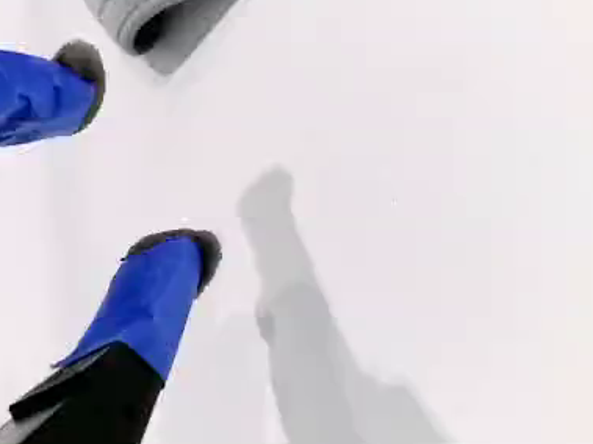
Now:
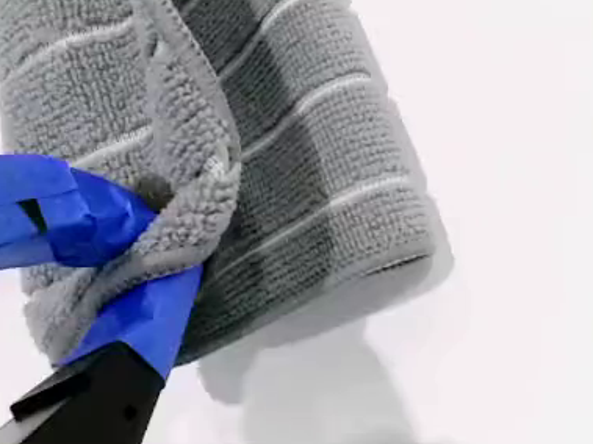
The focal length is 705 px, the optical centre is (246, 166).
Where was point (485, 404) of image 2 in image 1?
[436, 101]
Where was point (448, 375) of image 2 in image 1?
[394, 81]
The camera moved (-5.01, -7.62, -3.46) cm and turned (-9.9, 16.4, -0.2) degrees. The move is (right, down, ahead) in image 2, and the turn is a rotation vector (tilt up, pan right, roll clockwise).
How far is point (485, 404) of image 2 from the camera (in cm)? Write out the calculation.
Same point in image 1: (436, 101)
Lens distortion: small
With the camera's turn undone = (436, 101) rotated by (9.9, -16.4, 0.2) degrees = (232, -21)
Shift in y = -21 − 404 = -425 px
Pixels from centre = -21 − 166 = -187 px
Depth = (focal length × move down − pixels from centre × move ahead) / shift = (705 × (-7.62) − (-187) × (-3.46)) / (-425) = (-5372.1 − 647.02) / (-425) = -6019.12 / (-425) = 14.2 cm
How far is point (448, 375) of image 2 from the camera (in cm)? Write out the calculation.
Same point in image 1: (394, 81)
Lens distortion: small
With the camera's turn undone = (394, 81) rotated by (9.9, -16.4, 0.2) degrees = (192, -44)
Shift in y = -44 − 375 = -419 px
Pixels from centre = -44 − 166 = -210 px
Depth = (focal length × move down − pixels from centre × move ahead) / shift = (705 × (-7.62) − (-210) × (-3.46)) / (-419) = (-5372.1 − 726.6) / (-419) = -6098.7 / (-419) = 14.6 cm
